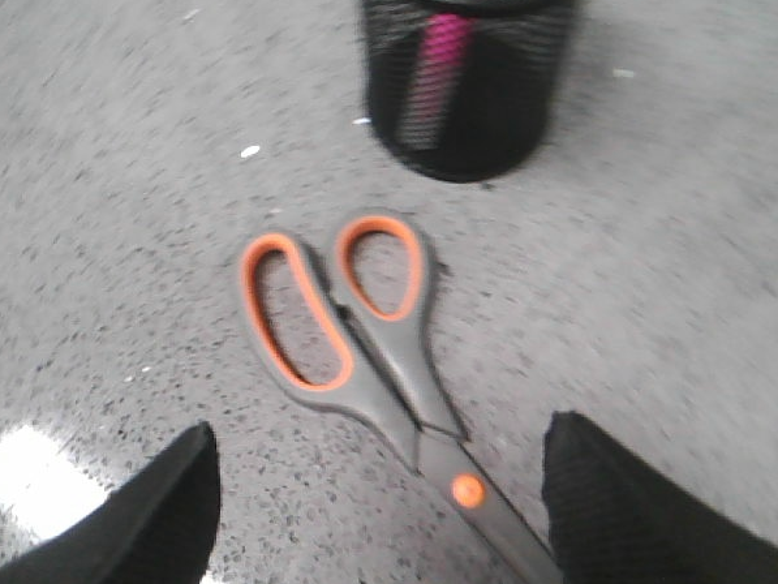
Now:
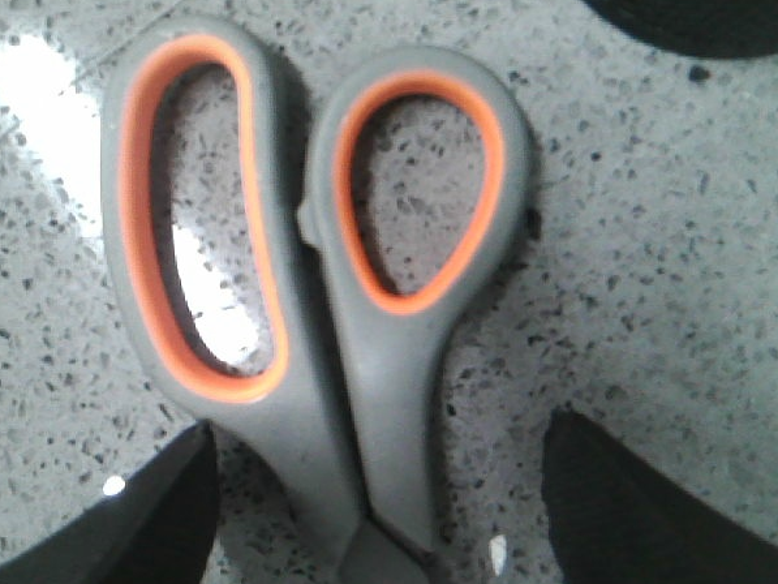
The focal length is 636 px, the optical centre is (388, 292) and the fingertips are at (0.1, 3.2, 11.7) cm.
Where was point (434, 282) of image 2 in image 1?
[404, 304]
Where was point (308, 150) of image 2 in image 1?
[326, 269]
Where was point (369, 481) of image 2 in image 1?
[414, 408]
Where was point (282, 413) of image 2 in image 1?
[357, 386]
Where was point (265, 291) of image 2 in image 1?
[329, 333]
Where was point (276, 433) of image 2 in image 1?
[357, 397]
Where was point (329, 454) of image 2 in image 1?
[386, 399]
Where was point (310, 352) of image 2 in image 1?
[361, 354]
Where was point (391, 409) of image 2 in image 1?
[412, 370]
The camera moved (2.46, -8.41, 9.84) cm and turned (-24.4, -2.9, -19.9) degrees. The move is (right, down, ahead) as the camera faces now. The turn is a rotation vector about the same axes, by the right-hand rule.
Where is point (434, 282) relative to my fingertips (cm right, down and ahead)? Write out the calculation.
In image 1: (404, 304)
Lens distortion: small
Corrected for the turn = (404, 304) rotated by (24.4, 2.9, 19.9) degrees = (483, 35)
Disparity in y = 35 − 282 = -247 px
Pixels from centre = 35 − 292 = -257 px
Depth = (focal length × move down − pixels from centre × move ahead) / disparity = (636 × (-8.41) − (-257) × 9.84) / (-247) = (-5348.76 − (-2528.88)) / (-247) = -2819.88 / (-247) = 11.4 cm
Right of the camera = (x − centre x) × depth / focal length = (434 − 388) × 11.4 / 636 = 0.8 cm
Down from the camera = (y − centre y) × depth / focal length = (282 − 292) × 11.4 / 636 = -0.2 cm
Offset = (right, down, depth) − fingertips = (0.8, -0.2, 11.4) − (0.1, 3.2, 11.7) = (0.7, -3.4, -0.3) cm
Between the fingers? no
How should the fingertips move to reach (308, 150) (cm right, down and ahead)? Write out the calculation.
In image 1: (326, 269)
Lens distortion: small
Corrected for the turn = (326, 269) rotated by (24.4, 2.9, 19.9) degrees = (417, -36)
Disparity in y = -36 − 150 = -186 px
Pixels from centre = -36 − 292 = -328 px
Depth = (focal length × move down − pixels from centre × move ahead) / disparity = (636 × (-8.41) − (-328) × 9.84) / (-186) = (-5348.76 − (-3227.52)) / (-186) = -2121.24 / (-186) = 11.4 cm
Right of the camera = (x − centre x) × depth / focal length = (308 − 388) × 11.4 / 636 = -1.4 cm
Down from the camera = (y − centre y) × depth / focal length = (150 − 292) × 11.4 / 636 = -2.5 cm
Offset = (right, down, depth) − fingertips = (-1.4, -2.5, 11.4) − (0.1, 3.2, 11.7) = (-1.5, -5.7, -0.3) cm
Between the fingers? no
